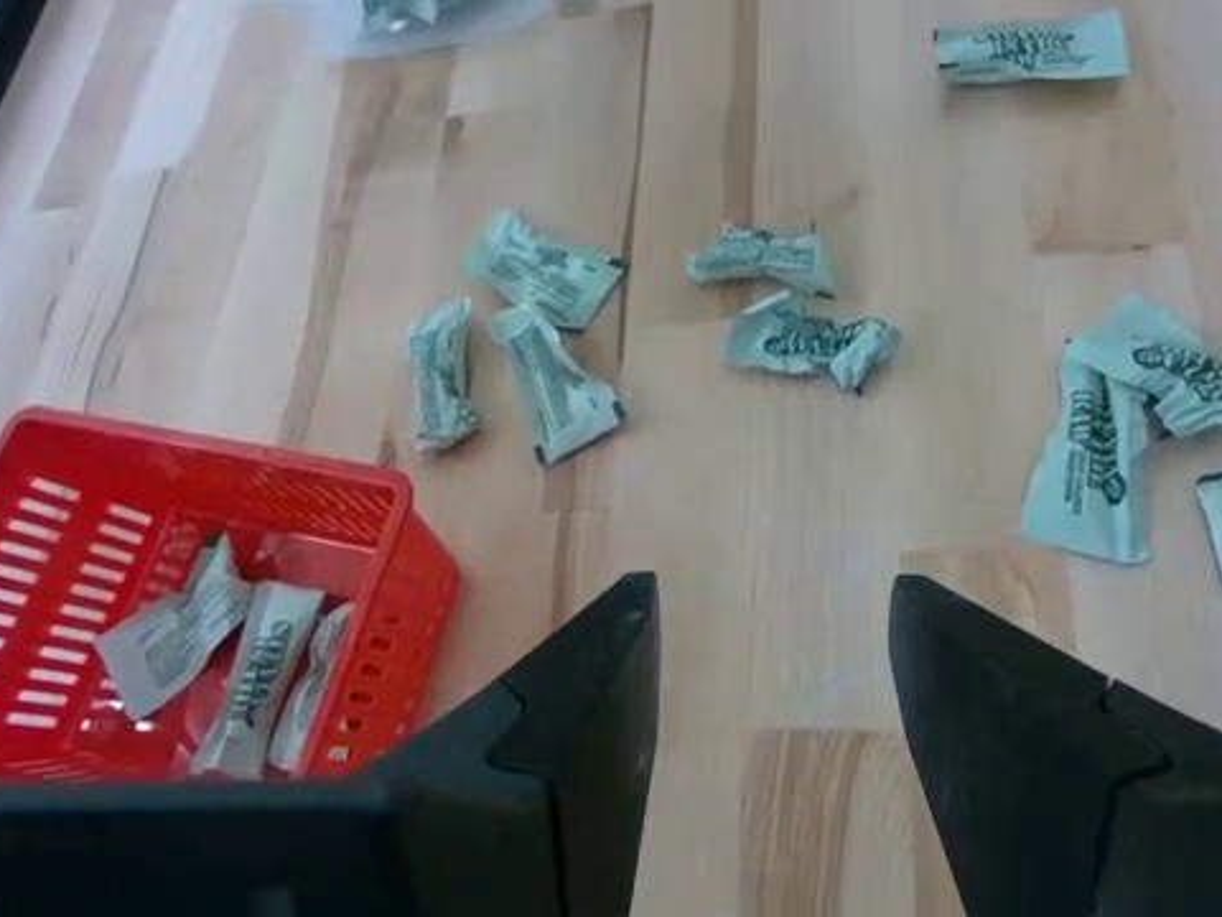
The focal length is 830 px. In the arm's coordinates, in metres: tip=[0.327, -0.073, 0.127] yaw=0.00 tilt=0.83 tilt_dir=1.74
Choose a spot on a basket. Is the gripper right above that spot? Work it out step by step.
Basket: pixel (110, 574)
Going straight down, the gripper lands at: (830, 742)
Offset right in the image ≈ -0.238 m
Offset up in the image ≈ 0.061 m
Image right, in the arm's axes = (cos(yaw), sin(yaw)) = (cos(0.00), sin(0.00)) = (1.000, 0.000)
Image up, in the arm's axes = (-sin(yaw), cos(yaw)) = (0.000, 1.000)
Move = offset right × image right + offset up × image up = -0.238 × (1.000, 0.000) + 0.061 × (0.000, 1.000) = (-0.238, 0.061) m
Target = tip + move = (0.327, -0.073) + (-0.238, 0.061) = (0.089, -0.012) m
Distance to move = √((-0.238)² + 0.061²) = 0.246 m
Lined up (within 0.02 m)? 0.246 ≥ 0.02, so no
